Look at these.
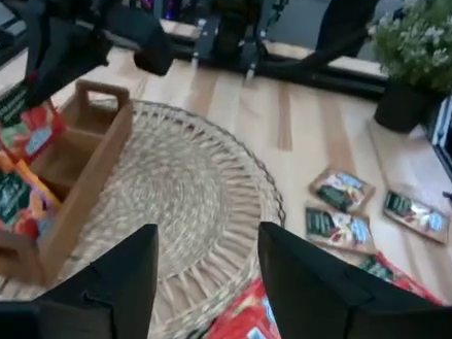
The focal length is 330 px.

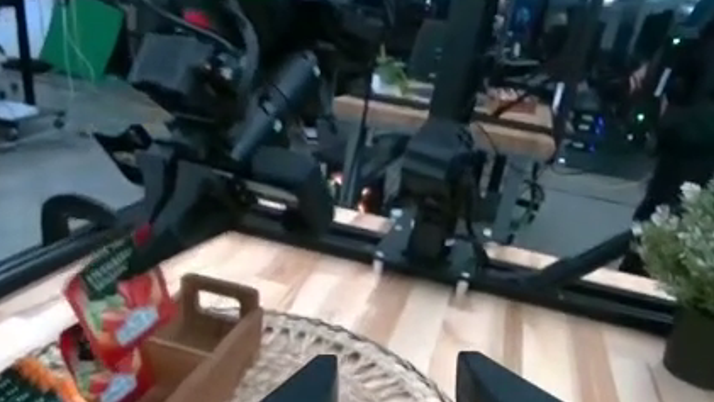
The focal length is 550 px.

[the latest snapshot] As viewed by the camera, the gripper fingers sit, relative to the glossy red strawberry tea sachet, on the right.
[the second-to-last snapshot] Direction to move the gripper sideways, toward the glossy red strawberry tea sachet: left.
